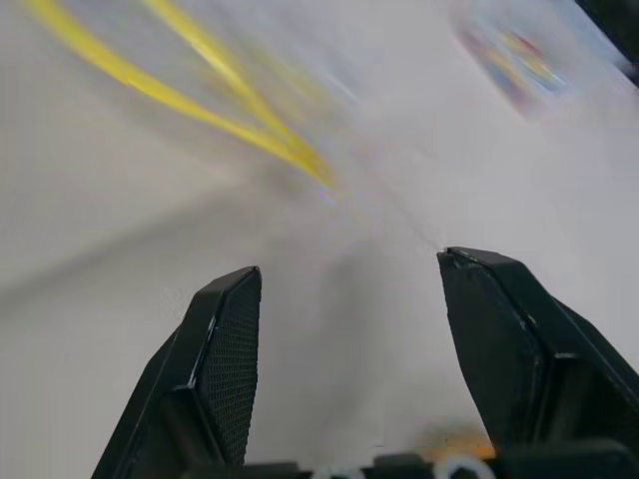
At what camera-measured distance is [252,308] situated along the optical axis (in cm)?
9.4

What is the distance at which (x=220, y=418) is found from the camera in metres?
0.067

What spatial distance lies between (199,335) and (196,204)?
0.335 ft

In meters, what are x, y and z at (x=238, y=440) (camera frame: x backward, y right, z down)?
(-0.073, -0.015, 0.038)

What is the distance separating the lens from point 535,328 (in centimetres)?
6.2

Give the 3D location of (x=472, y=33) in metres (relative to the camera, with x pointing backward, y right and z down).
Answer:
(-0.337, 0.136, -0.178)

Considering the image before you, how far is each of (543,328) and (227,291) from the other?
5.6 cm

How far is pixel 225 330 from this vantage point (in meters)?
0.073

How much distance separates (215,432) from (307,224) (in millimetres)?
115

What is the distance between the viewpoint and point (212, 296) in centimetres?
7.6

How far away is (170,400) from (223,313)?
18 mm

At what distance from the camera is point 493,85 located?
313mm

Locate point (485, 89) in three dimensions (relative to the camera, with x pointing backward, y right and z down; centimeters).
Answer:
(-30.6, 13.3, -11.7)

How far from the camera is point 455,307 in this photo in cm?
9.2

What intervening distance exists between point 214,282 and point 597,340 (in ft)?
0.236

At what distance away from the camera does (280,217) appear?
0.558 feet

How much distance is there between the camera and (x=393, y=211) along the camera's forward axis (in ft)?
0.643
